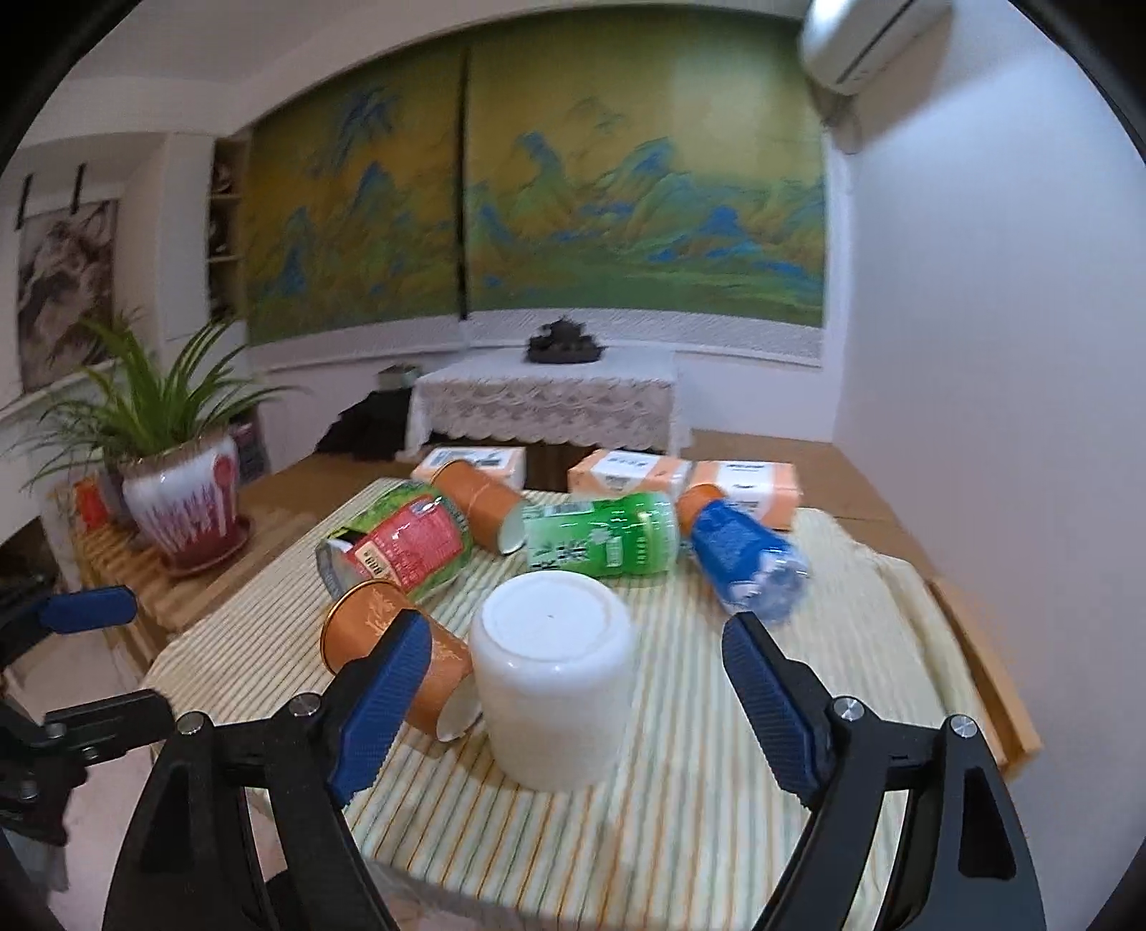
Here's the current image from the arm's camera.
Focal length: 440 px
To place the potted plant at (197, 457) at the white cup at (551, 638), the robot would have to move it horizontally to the right in the image.
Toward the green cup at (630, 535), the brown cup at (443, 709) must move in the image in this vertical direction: up.
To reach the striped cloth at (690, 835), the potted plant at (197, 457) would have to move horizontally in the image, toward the right.
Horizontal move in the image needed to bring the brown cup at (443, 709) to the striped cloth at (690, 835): right.
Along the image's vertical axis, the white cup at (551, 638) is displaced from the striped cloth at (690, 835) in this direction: up.
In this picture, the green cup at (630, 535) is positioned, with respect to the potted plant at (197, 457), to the right.
